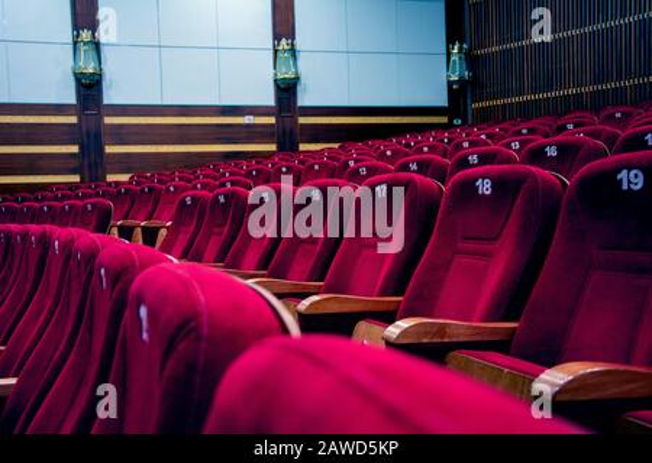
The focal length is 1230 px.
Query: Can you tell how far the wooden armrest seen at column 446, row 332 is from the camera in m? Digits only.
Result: 3.38
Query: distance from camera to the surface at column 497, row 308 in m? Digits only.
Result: 3.54
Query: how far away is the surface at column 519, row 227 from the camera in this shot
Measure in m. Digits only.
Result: 3.58
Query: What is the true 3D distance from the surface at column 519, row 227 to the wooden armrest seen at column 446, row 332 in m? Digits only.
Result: 0.42
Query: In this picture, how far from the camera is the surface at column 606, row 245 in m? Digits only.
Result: 3.30
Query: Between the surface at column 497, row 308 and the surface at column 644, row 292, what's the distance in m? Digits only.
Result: 0.48
